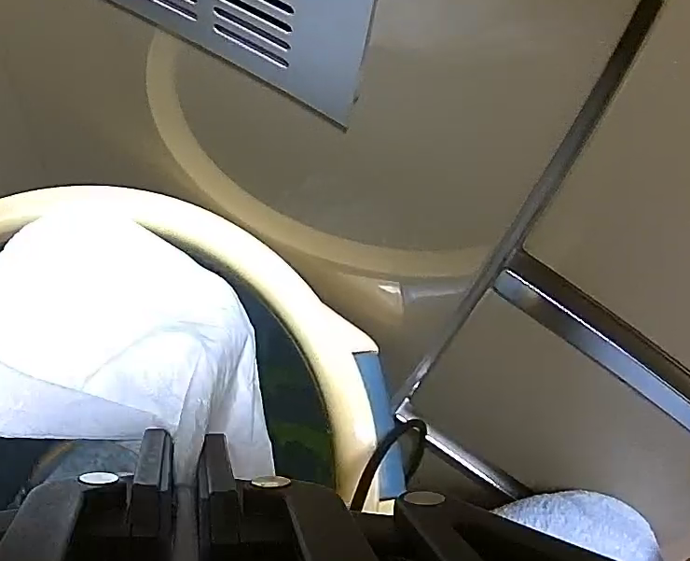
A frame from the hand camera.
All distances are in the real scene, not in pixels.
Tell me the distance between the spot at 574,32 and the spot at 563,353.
123 mm.
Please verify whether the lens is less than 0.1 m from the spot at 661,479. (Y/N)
N.
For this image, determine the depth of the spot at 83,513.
87 mm.
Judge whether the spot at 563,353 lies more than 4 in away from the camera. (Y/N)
Y.
